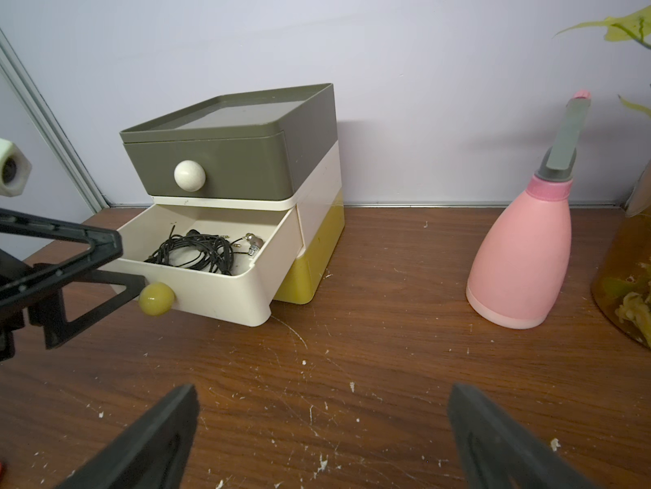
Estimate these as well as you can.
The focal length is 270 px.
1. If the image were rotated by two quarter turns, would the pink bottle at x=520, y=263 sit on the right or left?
left
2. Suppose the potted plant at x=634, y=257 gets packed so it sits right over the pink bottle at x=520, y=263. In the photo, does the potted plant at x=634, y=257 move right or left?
left
